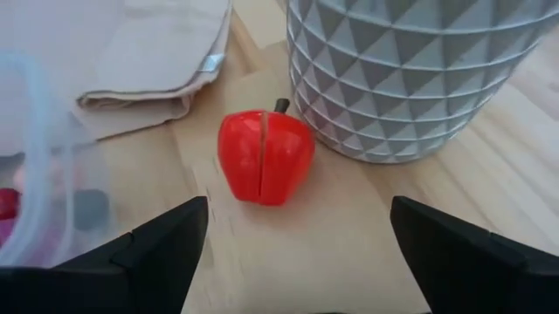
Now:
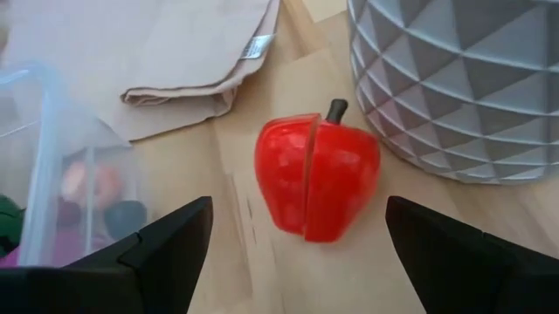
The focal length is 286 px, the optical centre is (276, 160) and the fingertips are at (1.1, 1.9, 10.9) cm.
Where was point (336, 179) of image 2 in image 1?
[285, 155]
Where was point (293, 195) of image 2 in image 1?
[250, 169]
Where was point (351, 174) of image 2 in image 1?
[295, 151]
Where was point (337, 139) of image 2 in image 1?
[284, 123]
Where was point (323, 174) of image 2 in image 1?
[274, 152]
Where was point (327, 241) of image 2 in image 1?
[277, 204]
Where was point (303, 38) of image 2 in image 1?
[249, 60]
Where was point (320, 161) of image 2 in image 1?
[271, 141]
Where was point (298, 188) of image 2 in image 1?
[254, 163]
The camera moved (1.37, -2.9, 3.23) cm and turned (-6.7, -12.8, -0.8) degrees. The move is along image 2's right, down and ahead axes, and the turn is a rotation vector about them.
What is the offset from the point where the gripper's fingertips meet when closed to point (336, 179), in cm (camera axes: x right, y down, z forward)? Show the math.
Same point in image 1: (285, 155)
Lens distortion: small
Without the rotation = (285, 155) rotated by (6.7, 12.8, 0.8) degrees = (351, 121)
Disparity in y = 121 − 179 = -58 px
Pixels from centre = 121 − 160 = -39 px
Depth = (focal length × move down − pixels from centre × move ahead) ÷ disparity = (286 × (-2.9) − (-39) × 3.23) ÷ (-58) = (-829.4 − (-125.97)) ÷ (-58) = -703.43 ÷ (-58) = 12.1 cm
Right of the camera = (x − centre x) × depth ÷ focal length = (336 − 276) × 12.1 ÷ 286 = 2.5 cm
Down from the camera = (y − centre y) × depth ÷ focal length = (179 − 160) × 12.1 ÷ 286 = 0.8 cm
Offset = (right, down, depth) − fingertips = (2.5, 0.8, 12.1) − (1.1, 1.9, 10.9) = (1.4, -1.1, 1.2) cm
If I closed now, would that point be between the fingertips? maybe
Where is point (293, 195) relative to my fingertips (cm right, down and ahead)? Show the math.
Same point in image 1: (250, 169)
Lens distortion: small
Without the rotation = (250, 169) rotated by (6.7, 12.8, 0.8) degrees = (314, 135)
Disparity in y = 135 − 195 = -60 px
Pixels from centre = 135 − 160 = -25 px
Depth = (focal length × move down − pixels from centre × move ahead) ÷ disparity = (286 × (-2.9) − (-25) × 3.23) ÷ (-60) = (-829.4 − (-80.75)) ÷ (-60) = -748.65 ÷ (-60) = 12.5 cm
Right of the camera = (x − centre x) × depth ÷ focal length = (293 − 276) × 12.5 ÷ 286 = 0.7 cm
Down from the camera = (y − centre y) × depth ÷ focal length = (195 − 160) × 12.5 ÷ 286 = 1.5 cm
Offset = (right, down, depth) − fingertips = (0.7, 1.5, 12.5) − (1.1, 1.9, 10.9) = (-0.4, -0.4, 1.6) cm
If I closed now, would that point be between the fingertips? no
